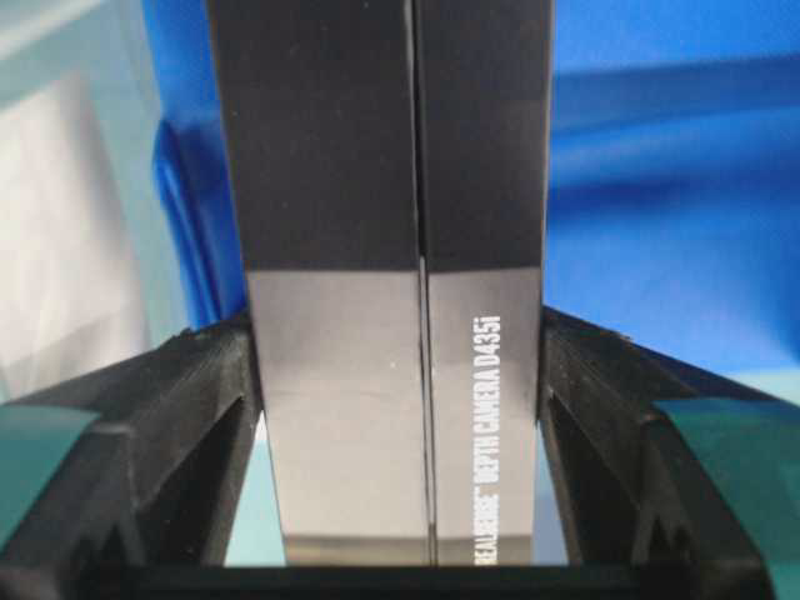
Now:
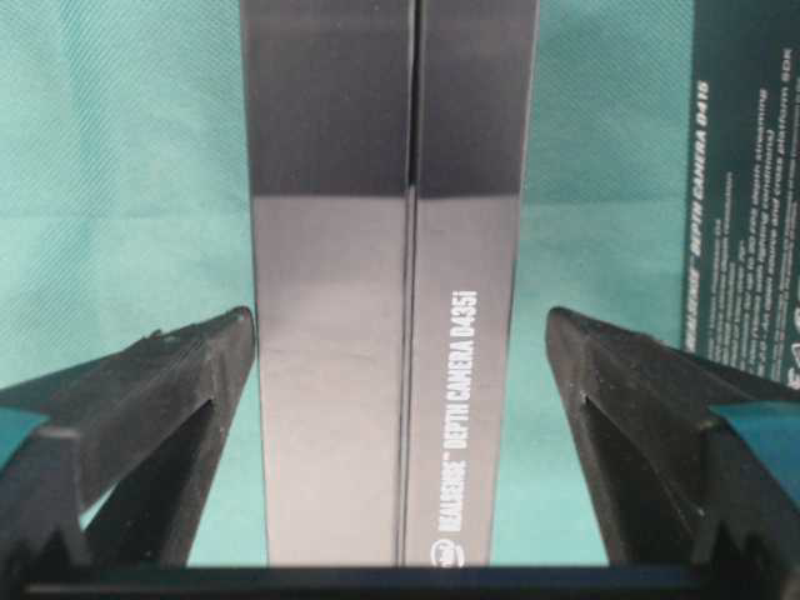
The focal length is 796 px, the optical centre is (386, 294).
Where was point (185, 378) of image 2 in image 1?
on the gripper
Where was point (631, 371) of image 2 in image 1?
on the gripper
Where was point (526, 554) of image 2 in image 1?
out of view
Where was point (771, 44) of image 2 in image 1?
out of view
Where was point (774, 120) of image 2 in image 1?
out of view
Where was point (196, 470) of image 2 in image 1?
on the gripper
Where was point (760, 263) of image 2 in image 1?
out of view
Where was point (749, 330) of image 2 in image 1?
out of view
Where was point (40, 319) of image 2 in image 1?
out of view
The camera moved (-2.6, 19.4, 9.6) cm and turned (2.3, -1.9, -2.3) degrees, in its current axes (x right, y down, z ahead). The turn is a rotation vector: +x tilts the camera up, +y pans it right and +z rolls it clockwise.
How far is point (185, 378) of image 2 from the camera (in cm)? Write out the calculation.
Same point in image 1: it moves with the camera, so can't triangulate
Estimated depth ≈ 12.8 cm
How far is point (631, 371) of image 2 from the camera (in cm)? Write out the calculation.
Same point in image 1: it moves with the camera, so can't triangulate
Estimated depth ≈ 11.8 cm
